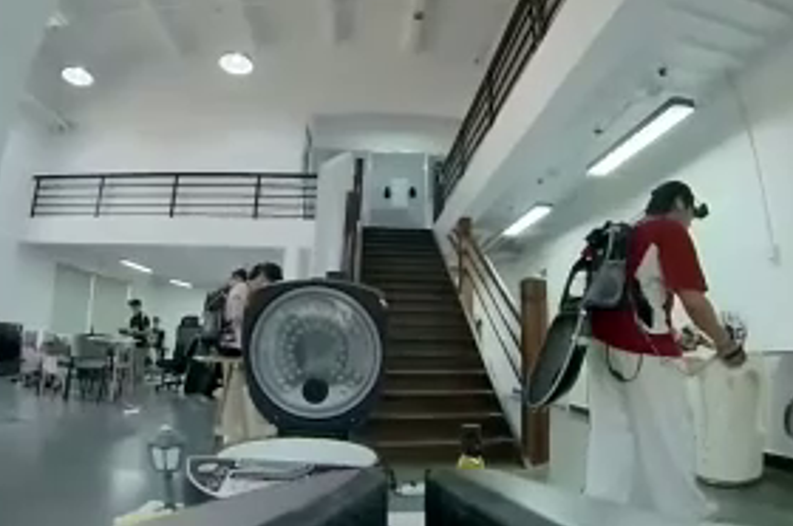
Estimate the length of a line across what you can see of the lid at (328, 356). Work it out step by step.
True size: about 25.5 cm
Edge pixels: (242, 356), (383, 356)
Apparent size = 383 - 242 = 141 px
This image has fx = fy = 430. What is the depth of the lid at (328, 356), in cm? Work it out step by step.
Depth = focal length * true size / apparent size = 430 * 25.5 / 141 = 77.8 cm
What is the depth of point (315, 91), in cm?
651.3
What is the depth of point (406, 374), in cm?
358.9
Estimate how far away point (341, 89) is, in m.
6.578
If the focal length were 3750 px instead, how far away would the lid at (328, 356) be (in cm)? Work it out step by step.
Depth = focal length * true size / apparent size = 3750 * 25.5 / 141 = 678.2 cm
